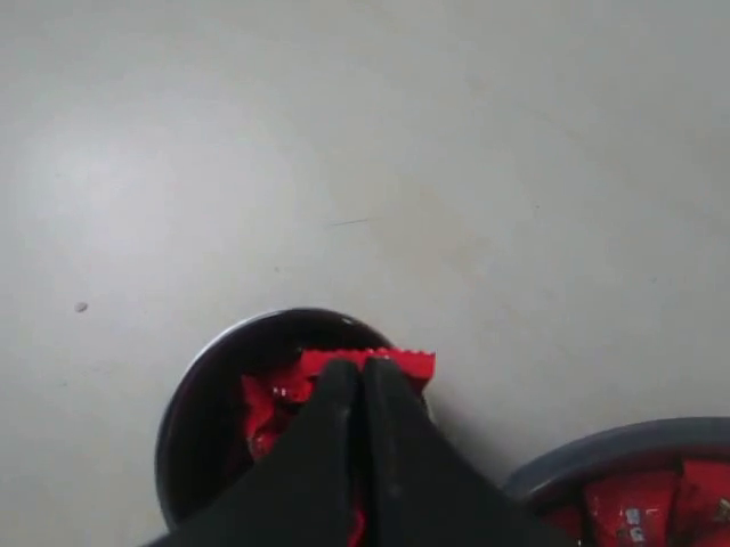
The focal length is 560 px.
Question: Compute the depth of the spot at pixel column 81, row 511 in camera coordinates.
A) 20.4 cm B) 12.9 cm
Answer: A

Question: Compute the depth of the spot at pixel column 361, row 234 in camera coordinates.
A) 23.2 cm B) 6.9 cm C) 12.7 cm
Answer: A

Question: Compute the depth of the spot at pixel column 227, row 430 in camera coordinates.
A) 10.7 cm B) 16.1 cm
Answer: B

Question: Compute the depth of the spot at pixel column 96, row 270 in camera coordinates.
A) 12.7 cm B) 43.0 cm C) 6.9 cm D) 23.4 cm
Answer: D

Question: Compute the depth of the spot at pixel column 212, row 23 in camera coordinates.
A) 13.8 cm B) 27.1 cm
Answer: B

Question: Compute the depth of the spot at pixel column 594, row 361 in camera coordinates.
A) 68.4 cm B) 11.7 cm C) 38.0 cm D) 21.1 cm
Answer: D

